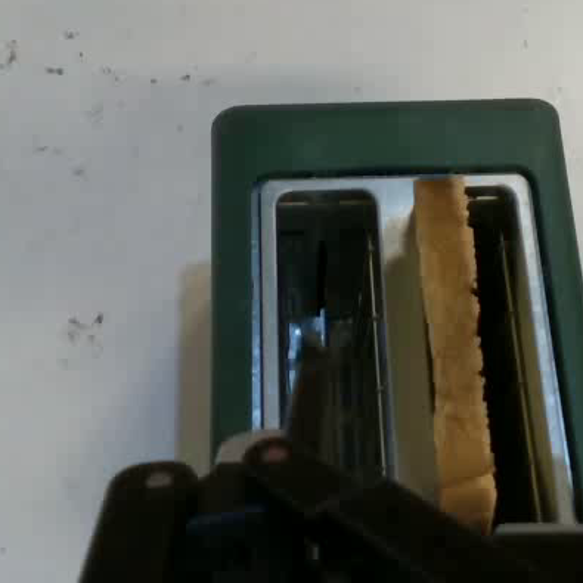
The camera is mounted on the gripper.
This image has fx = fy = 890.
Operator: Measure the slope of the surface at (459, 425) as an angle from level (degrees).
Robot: 35
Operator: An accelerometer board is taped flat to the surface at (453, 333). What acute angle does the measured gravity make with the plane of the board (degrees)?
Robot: 80
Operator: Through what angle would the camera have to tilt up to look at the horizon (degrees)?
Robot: 71
